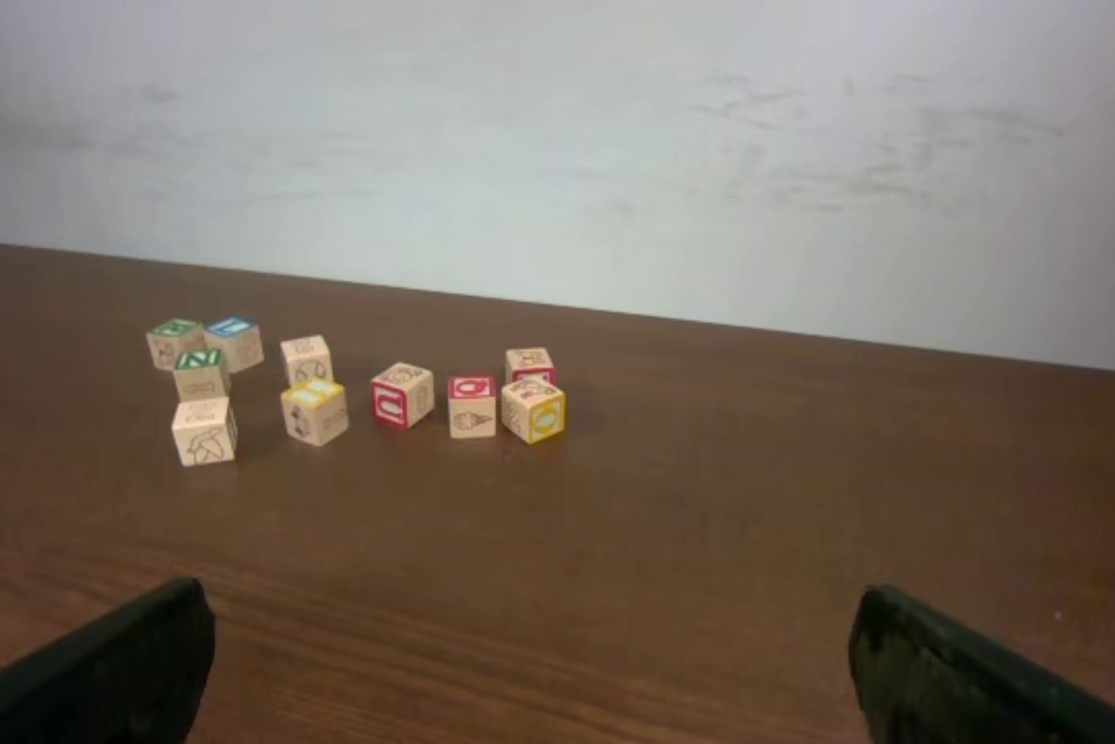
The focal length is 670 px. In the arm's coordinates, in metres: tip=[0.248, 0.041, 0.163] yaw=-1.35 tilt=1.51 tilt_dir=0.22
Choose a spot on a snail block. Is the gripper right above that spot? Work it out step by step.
Snail block: pixel (473, 391)
Spot straight below the gripper: below the image
Error right in the image ≈ -0.036 m
Error up in the image ≈ 0.315 m
Image right, in the arm's axes = (cos(yaw), sin(yaw)) = (cos(-1.35), sin(-1.35)) = (0.219, -0.976)
Image up, in the arm's axes = (-sin(yaw), cos(yaw)) = (0.976, 0.219)
Move = error right · image right + error up · image up = -0.036 · (0.219, -0.976) + 0.315 · (0.976, 0.219) = (0.300, 0.104) m
Target = tip + move = (0.248, 0.041) + (0.300, 0.104) = (0.548, 0.145) m
Distance to move = √(0.300² + 0.104²) = 0.318 m
Lined up (within 0.02 m)? 0.318 ≥ 0.02, so no
